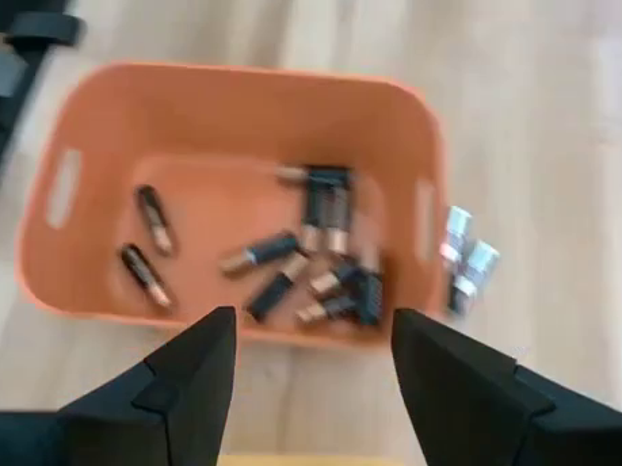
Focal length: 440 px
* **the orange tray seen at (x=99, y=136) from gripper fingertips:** 8 in
